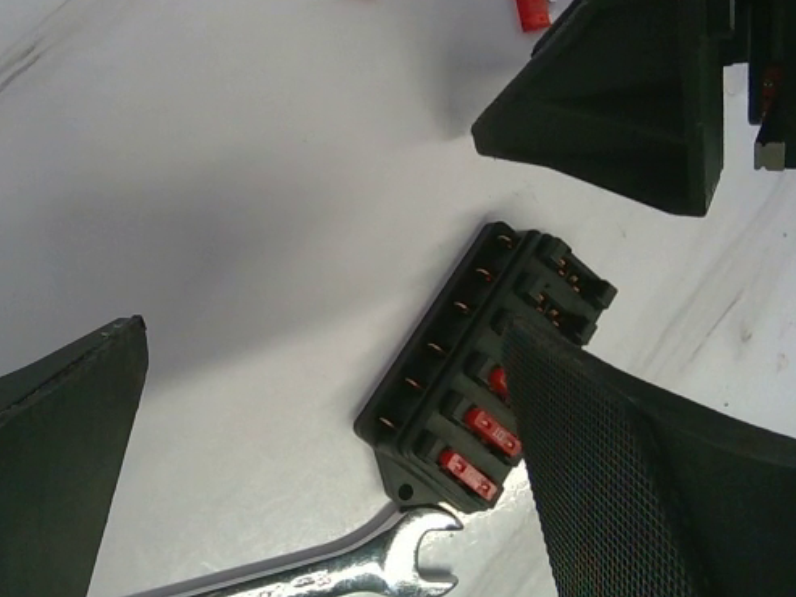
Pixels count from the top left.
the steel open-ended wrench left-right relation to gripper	right
